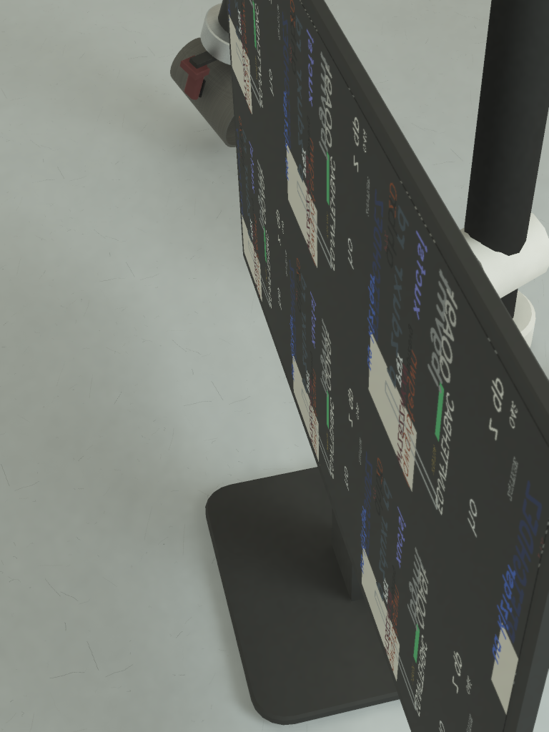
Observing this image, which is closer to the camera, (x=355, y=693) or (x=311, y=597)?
(x=355, y=693)

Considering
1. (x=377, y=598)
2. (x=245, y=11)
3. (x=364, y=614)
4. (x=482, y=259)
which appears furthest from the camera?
(x=482, y=259)

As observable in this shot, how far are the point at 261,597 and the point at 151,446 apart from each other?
193 millimetres

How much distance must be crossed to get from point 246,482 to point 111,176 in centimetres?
49.0

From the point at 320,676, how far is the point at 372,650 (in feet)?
0.144

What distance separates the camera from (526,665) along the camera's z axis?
445mm

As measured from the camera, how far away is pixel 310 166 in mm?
664

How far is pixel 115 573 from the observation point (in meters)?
0.896

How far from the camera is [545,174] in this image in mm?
1265

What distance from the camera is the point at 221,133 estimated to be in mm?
1241

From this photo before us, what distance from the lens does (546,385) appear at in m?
0.386

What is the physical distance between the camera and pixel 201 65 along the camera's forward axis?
3.903ft

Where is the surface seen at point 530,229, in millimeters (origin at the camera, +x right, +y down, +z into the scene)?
(223, -119, 991)

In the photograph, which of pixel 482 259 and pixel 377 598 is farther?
pixel 482 259

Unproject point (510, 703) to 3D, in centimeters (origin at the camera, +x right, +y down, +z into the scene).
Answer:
(9.8, 14.0, 47.4)

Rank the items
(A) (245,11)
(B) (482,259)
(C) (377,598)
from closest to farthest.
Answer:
(C) (377,598) → (A) (245,11) → (B) (482,259)

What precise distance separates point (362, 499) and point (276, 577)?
0.206 m

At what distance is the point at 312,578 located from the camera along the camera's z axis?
87.4 cm

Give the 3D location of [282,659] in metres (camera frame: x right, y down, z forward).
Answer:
(0.005, 0.212, 0.825)

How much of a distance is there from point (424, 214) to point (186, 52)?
0.848 metres

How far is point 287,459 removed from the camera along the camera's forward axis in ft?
3.202

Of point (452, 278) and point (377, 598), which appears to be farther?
point (377, 598)

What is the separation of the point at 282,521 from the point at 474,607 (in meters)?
0.424
